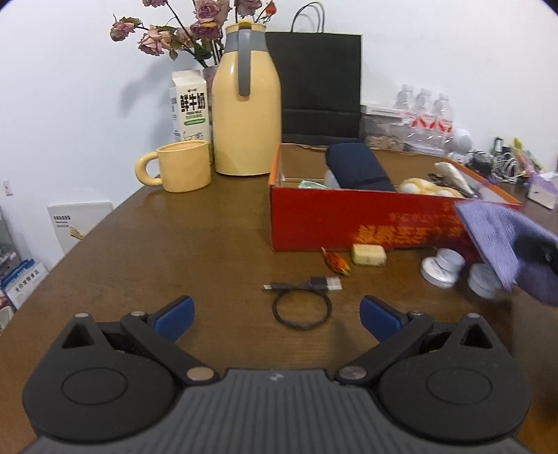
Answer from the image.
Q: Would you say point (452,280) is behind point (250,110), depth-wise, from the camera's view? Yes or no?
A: No.
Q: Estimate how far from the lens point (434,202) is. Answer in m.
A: 0.228 m.
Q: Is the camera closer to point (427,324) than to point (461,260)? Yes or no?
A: Yes.
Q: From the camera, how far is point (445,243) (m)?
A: 0.253 m.
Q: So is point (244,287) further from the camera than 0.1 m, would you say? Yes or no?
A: Yes.
